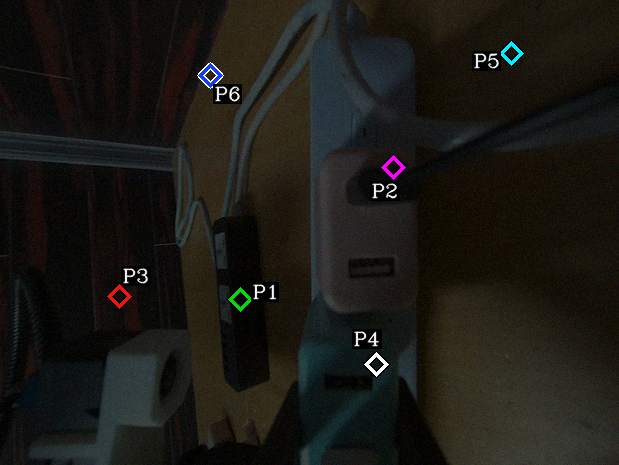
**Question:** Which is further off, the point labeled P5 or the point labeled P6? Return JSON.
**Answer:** {"estimate": "point labeled P6"}

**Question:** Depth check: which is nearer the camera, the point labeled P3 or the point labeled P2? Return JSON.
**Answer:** {"estimate": "point labeled P2"}

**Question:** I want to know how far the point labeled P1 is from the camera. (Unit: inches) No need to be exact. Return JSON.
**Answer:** {"estimate_in": 11}

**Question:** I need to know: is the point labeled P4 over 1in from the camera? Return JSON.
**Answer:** {"estimate": true}

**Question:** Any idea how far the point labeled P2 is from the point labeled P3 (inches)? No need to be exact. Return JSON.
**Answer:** {"estimate_in": 29}

